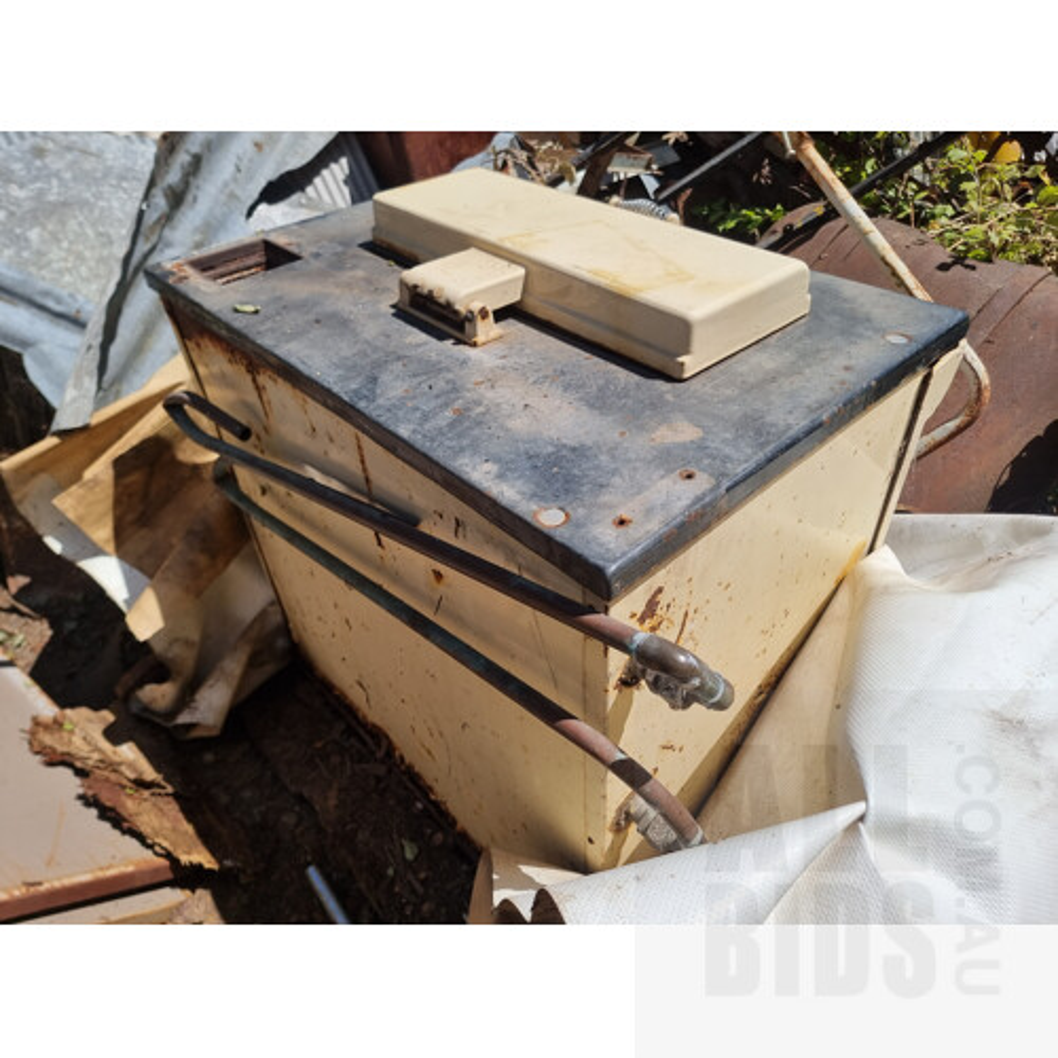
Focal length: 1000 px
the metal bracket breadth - 13 cm
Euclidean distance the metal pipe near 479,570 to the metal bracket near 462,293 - 30 cm
